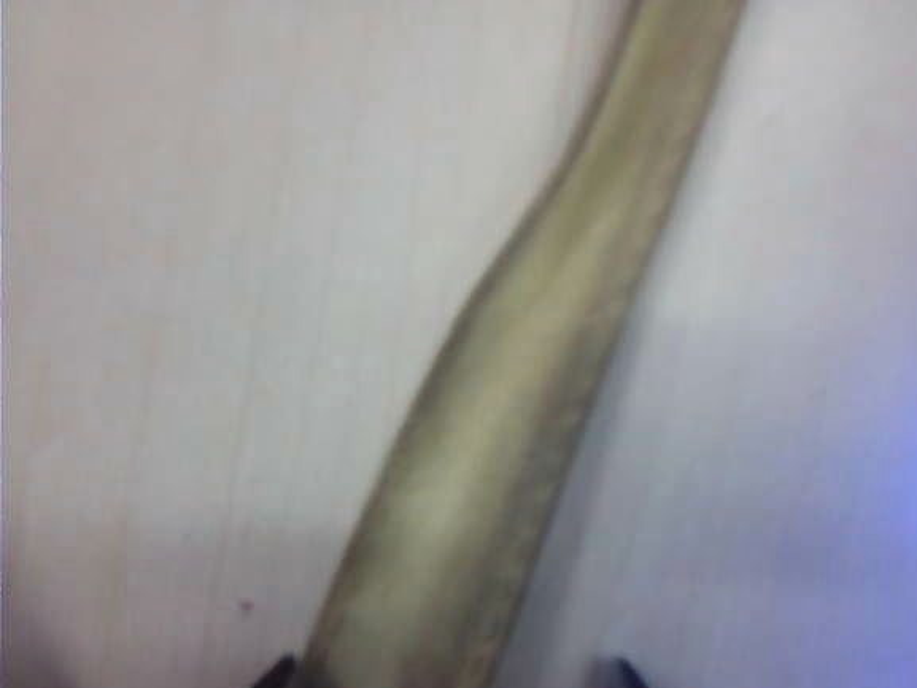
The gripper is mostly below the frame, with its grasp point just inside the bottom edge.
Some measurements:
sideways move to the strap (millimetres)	right by 9
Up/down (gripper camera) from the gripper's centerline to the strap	up
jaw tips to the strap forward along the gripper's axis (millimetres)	22
